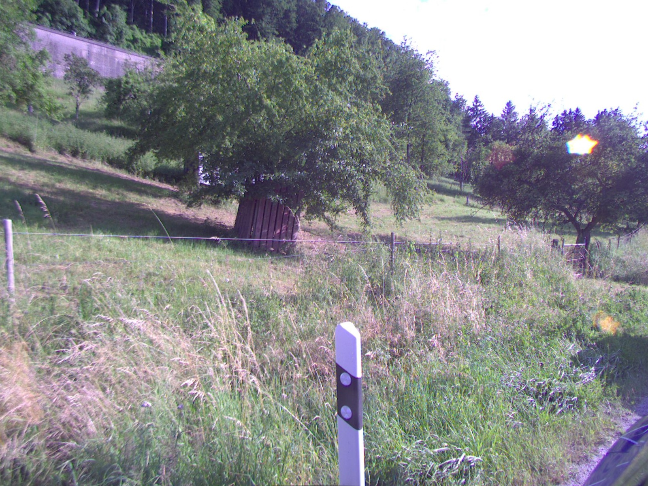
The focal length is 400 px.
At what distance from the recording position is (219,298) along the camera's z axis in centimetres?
549

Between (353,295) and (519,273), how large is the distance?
4558mm

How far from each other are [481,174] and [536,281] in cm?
1254

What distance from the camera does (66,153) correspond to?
871 inches

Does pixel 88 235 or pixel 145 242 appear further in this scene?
pixel 145 242

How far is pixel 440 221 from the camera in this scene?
30.0 metres

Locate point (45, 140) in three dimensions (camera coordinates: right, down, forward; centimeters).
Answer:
(-1537, -545, 2162)

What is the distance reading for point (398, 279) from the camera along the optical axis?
6501 millimetres

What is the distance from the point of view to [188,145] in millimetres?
10279

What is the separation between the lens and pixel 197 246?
8.70m

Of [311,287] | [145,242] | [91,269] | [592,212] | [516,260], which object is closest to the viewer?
[311,287]

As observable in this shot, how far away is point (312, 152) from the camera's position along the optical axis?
9.49 metres

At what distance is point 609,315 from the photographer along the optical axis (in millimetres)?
6704

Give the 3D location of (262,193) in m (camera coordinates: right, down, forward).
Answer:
(-1.50, -1.16, 9.72)

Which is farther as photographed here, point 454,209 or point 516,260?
point 454,209

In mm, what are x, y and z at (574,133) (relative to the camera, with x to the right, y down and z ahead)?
(10850, -4584, 17787)

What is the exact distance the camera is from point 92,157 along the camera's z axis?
2297 centimetres

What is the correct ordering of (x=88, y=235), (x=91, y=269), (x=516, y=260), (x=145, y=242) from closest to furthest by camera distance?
(x=91, y=269)
(x=88, y=235)
(x=145, y=242)
(x=516, y=260)

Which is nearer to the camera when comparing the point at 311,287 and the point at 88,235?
the point at 311,287

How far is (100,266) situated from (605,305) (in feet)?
27.7

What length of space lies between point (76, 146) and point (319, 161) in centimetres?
1952

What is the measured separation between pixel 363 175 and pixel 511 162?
12.5m

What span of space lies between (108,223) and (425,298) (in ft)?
24.4
